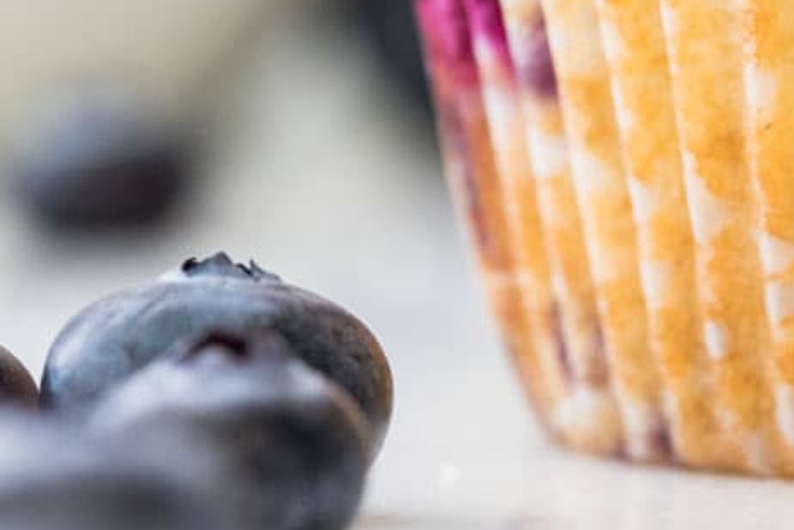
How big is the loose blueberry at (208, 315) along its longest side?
16 millimetres.
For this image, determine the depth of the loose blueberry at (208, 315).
269 millimetres.
